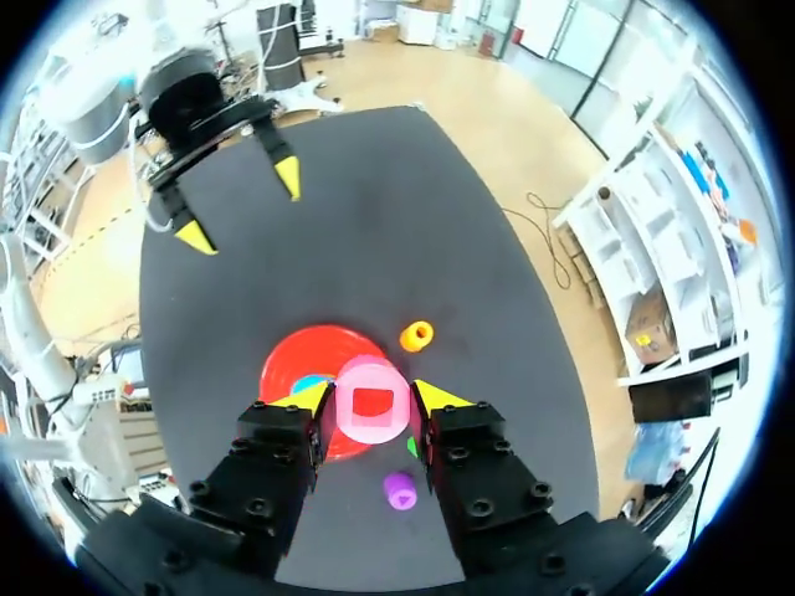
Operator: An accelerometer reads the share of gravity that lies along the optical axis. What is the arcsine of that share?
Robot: 71 degrees
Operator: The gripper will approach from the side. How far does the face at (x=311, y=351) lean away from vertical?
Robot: 86 degrees
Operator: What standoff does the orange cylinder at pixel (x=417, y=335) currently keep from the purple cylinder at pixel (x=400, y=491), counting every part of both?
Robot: 0.16 metres
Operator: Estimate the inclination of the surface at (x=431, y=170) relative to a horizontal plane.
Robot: 0 degrees
